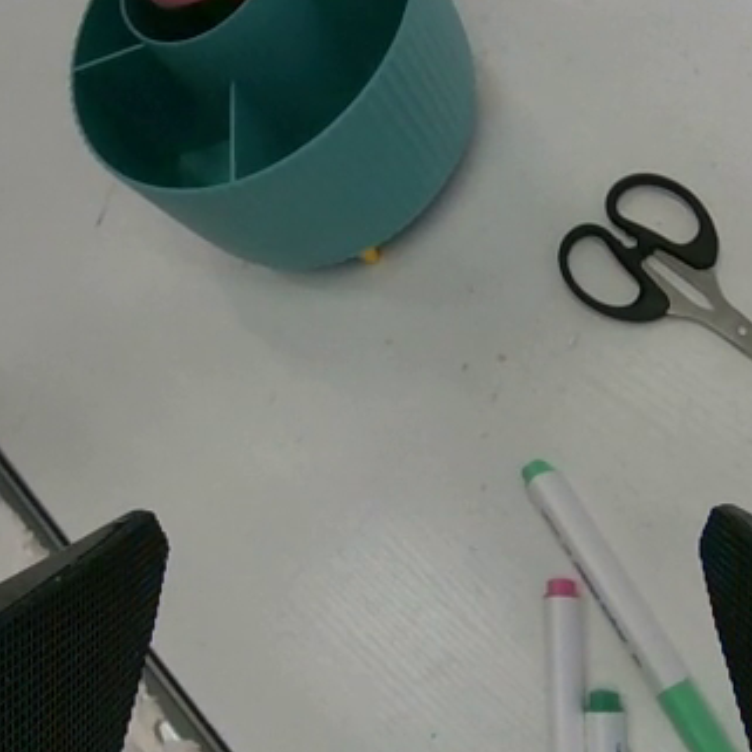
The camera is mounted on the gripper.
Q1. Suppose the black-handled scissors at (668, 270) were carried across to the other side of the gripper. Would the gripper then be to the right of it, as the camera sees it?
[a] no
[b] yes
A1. b

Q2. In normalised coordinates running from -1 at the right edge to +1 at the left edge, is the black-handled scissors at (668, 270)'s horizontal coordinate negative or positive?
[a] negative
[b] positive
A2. a

